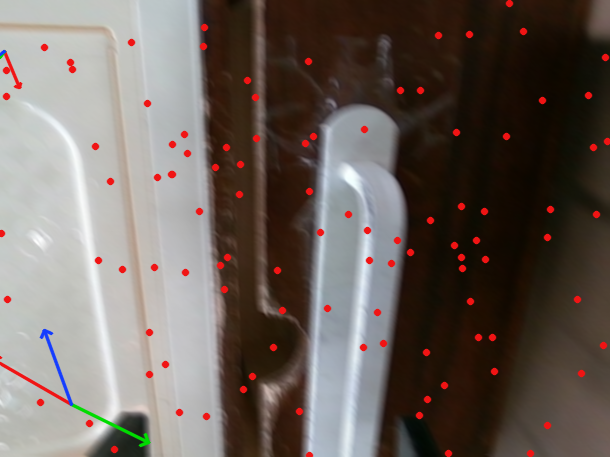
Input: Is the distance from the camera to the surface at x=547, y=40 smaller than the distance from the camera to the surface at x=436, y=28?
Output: no
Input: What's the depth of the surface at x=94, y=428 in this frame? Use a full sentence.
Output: Along the camera's viewing axis, the surface at x=94, y=428 is 30.4 centimeters out.
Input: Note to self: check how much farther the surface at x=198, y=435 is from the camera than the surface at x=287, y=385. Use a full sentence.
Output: With the surface at x=287, y=385 set to zero depth, the surface at x=198, y=435 sits at 9.0 centimeters.
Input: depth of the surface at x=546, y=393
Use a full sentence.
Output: Along the camera's viewing axis, the surface at x=546, y=393 is 31.4 centimeters out.
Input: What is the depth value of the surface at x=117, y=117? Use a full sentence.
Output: In this image, the depth of the surface at x=117, y=117 is roughly 24.0 centimeters.
